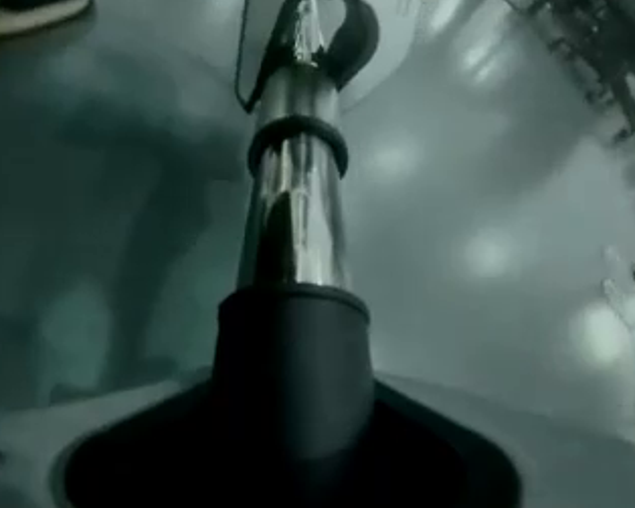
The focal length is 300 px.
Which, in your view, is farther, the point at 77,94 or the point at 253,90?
the point at 77,94

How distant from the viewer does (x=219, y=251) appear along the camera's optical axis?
0.832 feet

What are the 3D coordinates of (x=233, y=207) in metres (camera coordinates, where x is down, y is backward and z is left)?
(-0.042, -0.269, 0.076)

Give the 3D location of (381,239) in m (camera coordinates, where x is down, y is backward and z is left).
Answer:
(-0.014, -0.319, -0.067)

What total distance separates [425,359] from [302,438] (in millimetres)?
248

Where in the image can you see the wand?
[298,183]

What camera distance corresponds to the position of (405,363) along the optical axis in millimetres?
286

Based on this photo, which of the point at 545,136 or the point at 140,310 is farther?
the point at 545,136

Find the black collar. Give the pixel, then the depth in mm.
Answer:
[290, 385], 84 mm

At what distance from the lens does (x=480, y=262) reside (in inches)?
14.51

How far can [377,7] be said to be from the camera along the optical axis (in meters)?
0.138

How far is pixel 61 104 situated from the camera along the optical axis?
0.224m

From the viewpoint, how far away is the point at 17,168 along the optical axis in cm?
19.5

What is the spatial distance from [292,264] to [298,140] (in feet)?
0.174

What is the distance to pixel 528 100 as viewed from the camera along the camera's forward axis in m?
0.659

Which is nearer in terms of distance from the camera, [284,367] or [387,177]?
[284,367]

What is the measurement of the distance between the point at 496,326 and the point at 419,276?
0.419 ft

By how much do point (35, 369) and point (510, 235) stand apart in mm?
558

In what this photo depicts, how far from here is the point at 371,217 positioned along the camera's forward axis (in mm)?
324
